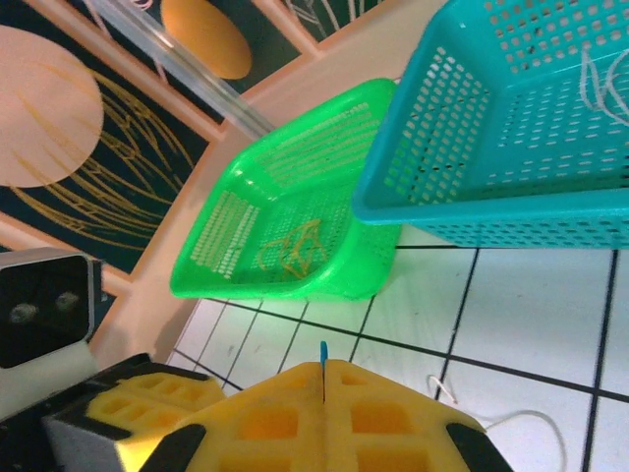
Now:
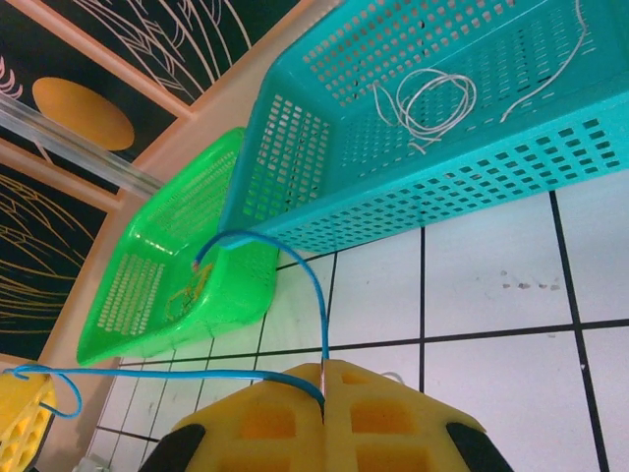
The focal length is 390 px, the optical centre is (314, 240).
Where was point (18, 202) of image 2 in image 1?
[132, 117]
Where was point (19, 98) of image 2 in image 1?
[147, 10]
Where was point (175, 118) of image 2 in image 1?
[298, 54]
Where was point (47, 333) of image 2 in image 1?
[141, 251]
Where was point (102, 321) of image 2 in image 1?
[195, 254]
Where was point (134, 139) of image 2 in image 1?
[249, 69]
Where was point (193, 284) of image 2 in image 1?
[291, 238]
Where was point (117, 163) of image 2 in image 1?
[227, 93]
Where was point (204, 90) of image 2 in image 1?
[340, 27]
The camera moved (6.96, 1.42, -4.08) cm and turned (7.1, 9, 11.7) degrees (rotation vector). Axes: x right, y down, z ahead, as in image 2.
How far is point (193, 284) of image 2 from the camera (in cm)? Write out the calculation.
Same point in image 1: (291, 238)
Lens distortion: small
Without the rotation = (291, 238) rotated by (-7.1, -9, -11.7) degrees = (233, 298)
Shift in x = 233 - 193 = 40 px
Pixels from centre = 233 - 314 = -81 px
Depth = (focal length · move right - pixels from centre · move ahead) / shift = (390 · 6.96 - (-81) · (-4.08)) / 40 = (2714.4 - 330.48) / 40 = 2383.92 / 40 = 59.6 cm
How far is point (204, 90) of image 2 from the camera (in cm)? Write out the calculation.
Same point in image 1: (340, 27)
Lens distortion: small
Without the rotation = (340, 27) rotated by (-7.1, -9, -11.7) degrees = (242, 89)
Shift in x = 242 - 204 = 38 px
Pixels from centre = 242 - 314 = -72 px
Depth = (focal length · move right - pixels from centre · move ahead) / shift = (390 · 6.96 - (-72) · (-4.08)) / 38 = (2714.4 - 293.76) / 38 = 2420.64 / 38 = 63.7 cm
